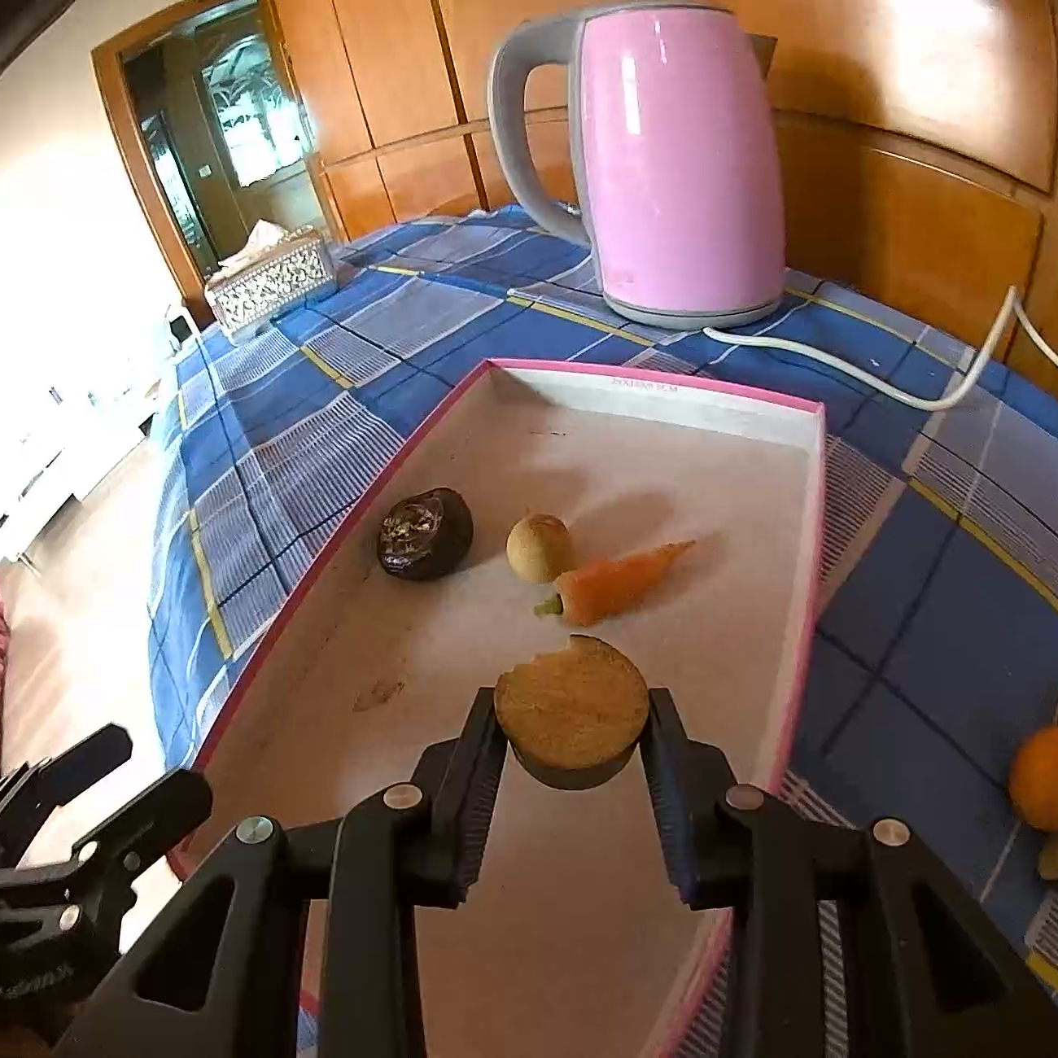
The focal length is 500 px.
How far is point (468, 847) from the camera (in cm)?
6.8
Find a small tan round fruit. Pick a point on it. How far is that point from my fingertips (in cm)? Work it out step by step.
Where the fingertips would meet: pixel (575, 705), depth ≈ 12.9 cm
Small tan round fruit: pixel (539, 548), depth ≈ 18.7 cm
Ahead = object depth - fingertip depth = 18.7 - 12.9 = 5.8 cm
Right of the fingertips ≈ -1.3 cm
Down from the fingertips ≈ -4.4 cm
Straight-line distance = sqrt(ahead^2 + right^2 + down^2) = sqrt(5.8^2 + (-1.3)^2 + (-4.4)^2) = 7.4 cm
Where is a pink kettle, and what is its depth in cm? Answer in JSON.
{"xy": [665, 163], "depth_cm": 22.2}
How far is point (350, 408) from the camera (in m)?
0.32
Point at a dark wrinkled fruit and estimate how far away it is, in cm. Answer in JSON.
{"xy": [425, 534], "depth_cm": 19.5}
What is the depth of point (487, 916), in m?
0.13
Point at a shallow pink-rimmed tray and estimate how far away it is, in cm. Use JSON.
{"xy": [665, 400], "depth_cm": 23.7}
